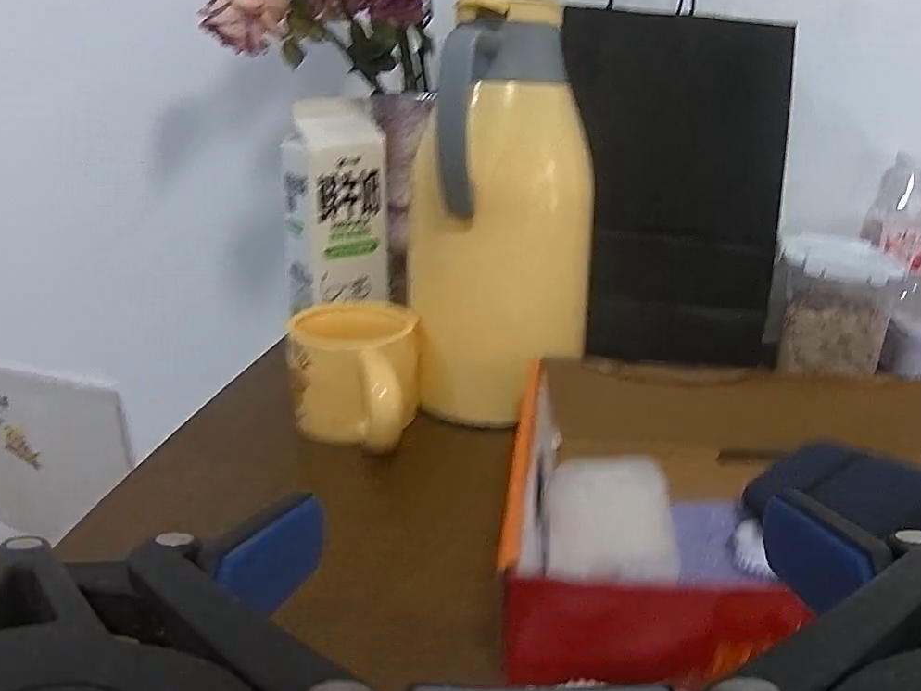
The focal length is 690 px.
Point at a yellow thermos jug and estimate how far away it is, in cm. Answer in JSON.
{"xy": [500, 185], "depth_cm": 45.7}
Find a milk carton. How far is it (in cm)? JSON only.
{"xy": [335, 152], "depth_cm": 53.8}
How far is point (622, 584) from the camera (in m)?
0.245
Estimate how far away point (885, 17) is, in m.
0.613
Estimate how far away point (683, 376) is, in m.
0.458
